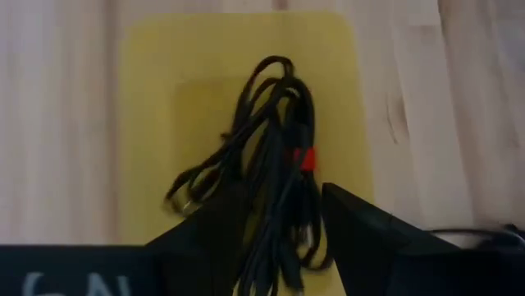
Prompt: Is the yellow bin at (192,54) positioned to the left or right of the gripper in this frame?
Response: left

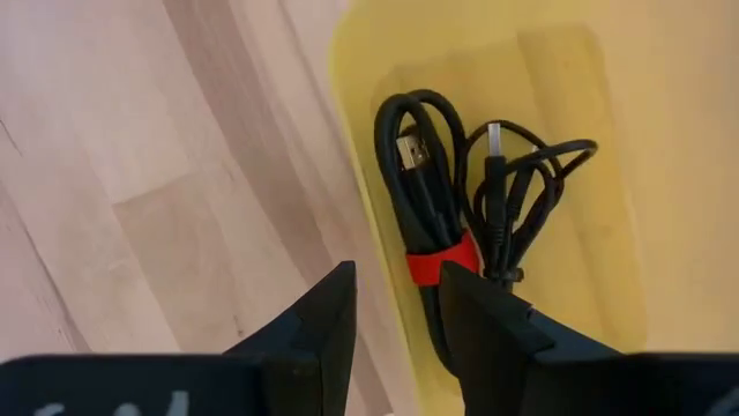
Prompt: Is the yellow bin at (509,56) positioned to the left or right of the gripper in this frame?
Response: right

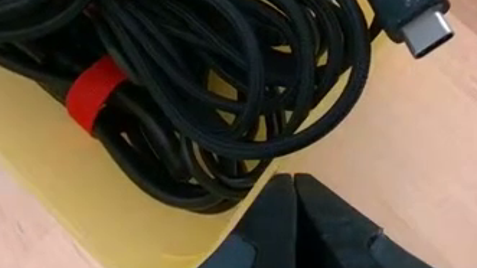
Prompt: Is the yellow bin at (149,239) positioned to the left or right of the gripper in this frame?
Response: left

